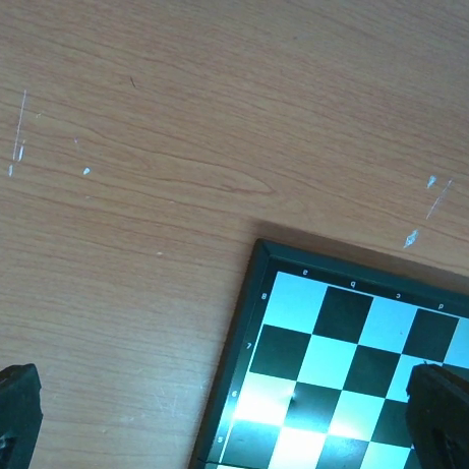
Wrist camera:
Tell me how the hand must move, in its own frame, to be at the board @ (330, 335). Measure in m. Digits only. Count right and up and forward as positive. [0.065, -0.080, 0.126]
